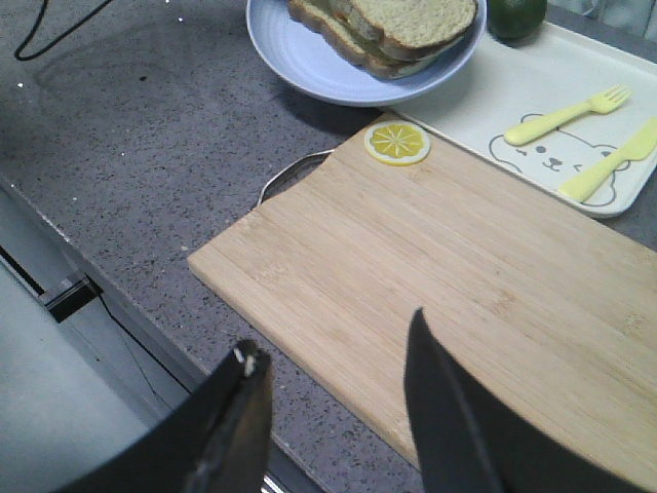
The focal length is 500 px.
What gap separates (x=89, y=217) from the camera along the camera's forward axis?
1.325ft

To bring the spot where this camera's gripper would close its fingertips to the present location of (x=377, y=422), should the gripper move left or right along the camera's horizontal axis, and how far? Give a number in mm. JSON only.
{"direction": "right", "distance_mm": 27}

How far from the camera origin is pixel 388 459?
0.293 m

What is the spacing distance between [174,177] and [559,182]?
13.14 inches

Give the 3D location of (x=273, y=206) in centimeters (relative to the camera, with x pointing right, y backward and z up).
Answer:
(-4.0, -39.4, 2.2)

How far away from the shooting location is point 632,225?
16.40 inches

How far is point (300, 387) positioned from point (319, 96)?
0.264 m

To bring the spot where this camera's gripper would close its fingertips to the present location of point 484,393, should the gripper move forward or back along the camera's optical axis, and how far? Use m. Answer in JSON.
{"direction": "back", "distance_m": 0.029}

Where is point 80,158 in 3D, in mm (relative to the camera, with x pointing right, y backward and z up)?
(-215, -447, 67)

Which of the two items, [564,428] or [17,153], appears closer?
[564,428]

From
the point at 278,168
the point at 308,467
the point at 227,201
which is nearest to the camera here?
the point at 308,467

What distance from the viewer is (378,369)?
311 mm

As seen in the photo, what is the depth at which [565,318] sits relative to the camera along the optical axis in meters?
0.338

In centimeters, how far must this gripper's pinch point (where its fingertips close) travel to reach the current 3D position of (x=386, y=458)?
20.5

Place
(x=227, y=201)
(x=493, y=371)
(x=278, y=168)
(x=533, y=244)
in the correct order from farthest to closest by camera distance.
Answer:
(x=278, y=168) > (x=227, y=201) > (x=533, y=244) > (x=493, y=371)

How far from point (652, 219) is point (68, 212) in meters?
0.476

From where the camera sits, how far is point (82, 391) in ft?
3.927

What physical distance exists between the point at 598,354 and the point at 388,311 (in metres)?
0.133

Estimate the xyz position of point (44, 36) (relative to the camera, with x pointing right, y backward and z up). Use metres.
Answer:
(-0.314, -0.571, 0.222)

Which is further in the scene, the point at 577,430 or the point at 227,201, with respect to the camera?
the point at 227,201

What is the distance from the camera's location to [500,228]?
0.388m

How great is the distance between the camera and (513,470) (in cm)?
6.5

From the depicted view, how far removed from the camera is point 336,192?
1.333ft

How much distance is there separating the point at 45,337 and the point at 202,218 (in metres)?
1.098

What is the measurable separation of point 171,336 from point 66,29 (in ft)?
1.423

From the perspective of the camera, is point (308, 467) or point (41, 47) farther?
point (41, 47)

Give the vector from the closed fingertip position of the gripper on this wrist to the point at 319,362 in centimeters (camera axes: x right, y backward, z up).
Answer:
(-0.6, -19.8, -4.7)
